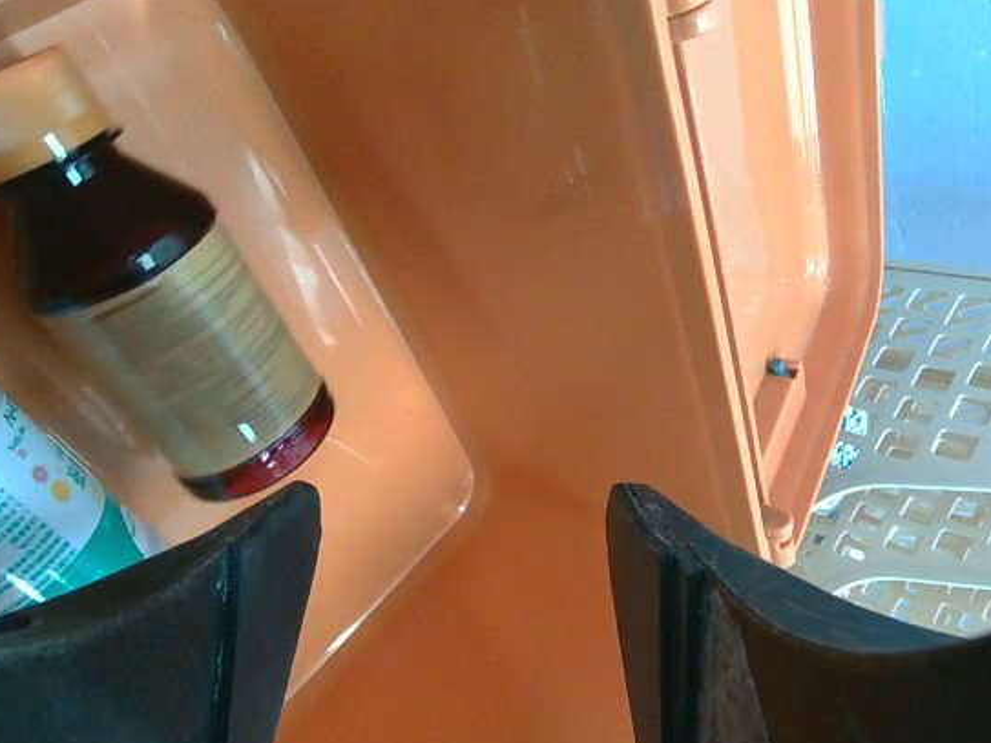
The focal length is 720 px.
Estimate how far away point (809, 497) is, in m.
0.226
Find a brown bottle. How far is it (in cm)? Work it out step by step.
Location: (132, 269)
Edge pixels: (50, 326), (218, 220)
Span in the image = √((218 - 50)² + (326 - 220)²) = 199 px
Real span ≈ 4.1 cm
Distance = focal length × real span / span in the image = 720 × 4.1 / 199 = 14.8 cm
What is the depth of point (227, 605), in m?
0.093
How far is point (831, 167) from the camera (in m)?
0.268
